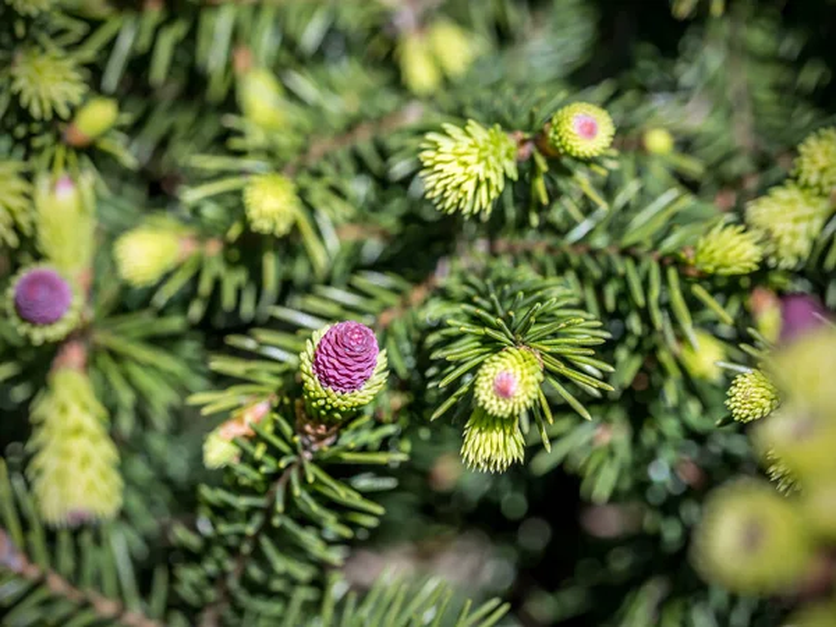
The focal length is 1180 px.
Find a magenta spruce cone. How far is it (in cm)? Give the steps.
Location: (342, 371)
Opposite edges: (322, 421), (358, 323)
Size in pixels = √((358 - 322)² + (421 - 323)²) = 104 px
True size ≈ 2.0 cm
Distance = focal length × true size / size in pixels = 1180 × 2.0 / 104 = 22.7 cm
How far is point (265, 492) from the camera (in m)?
0.258
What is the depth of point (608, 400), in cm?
26.7
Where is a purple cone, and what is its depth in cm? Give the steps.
Location: (346, 357)
Opposite edges: (329, 386), (364, 325)
Size in pixels = √((364 - 329)² + (386 - 325)²) = 70 px
True size ≈ 1.4 cm
Distance = focal length × true size / size in pixels = 1180 × 1.4 / 70 = 23.6 cm
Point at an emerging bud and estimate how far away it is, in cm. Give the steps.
Location: (73, 453)
Opposite edges: (63, 368), (81, 523)
Size in pixels = √((81 - 63)² + (523 - 368)²) = 156 px
True size ≈ 3.7 cm
Distance = focal length × true size / size in pixels = 1180 × 3.7 / 156 = 28.0 cm
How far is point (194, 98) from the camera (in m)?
0.315
